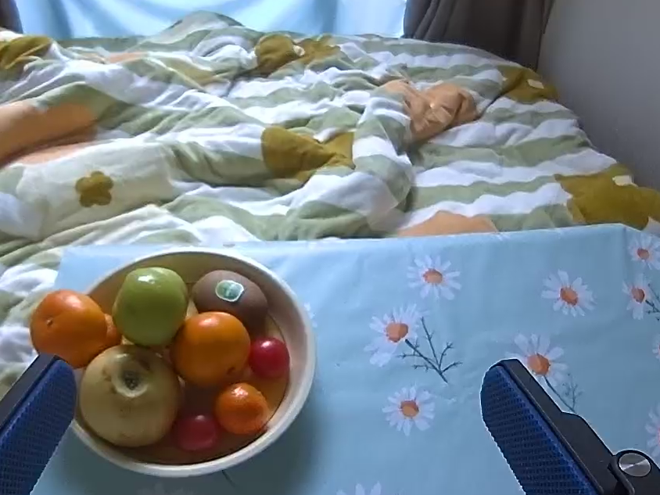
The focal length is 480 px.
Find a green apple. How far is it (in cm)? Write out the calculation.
Position in the image: (151, 306)
Edge pixels: (118, 291), (184, 320)
Size in pixels = sqrt((184 - 118)^2 + (320 - 291)^2) = 72 px
Physical size ≈ 4.9 cm
Depth = focal length * physical size / size in pixels = 480 * 4.9 / 72 = 32.7 cm
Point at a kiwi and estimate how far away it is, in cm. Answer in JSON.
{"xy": [231, 295], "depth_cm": 36.6}
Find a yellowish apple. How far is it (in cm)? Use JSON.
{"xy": [127, 394], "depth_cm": 27.9}
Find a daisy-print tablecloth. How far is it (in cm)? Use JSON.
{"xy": [441, 447], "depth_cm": 31.5}
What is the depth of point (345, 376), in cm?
36.3
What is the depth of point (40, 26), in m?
1.40
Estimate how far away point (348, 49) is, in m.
1.20
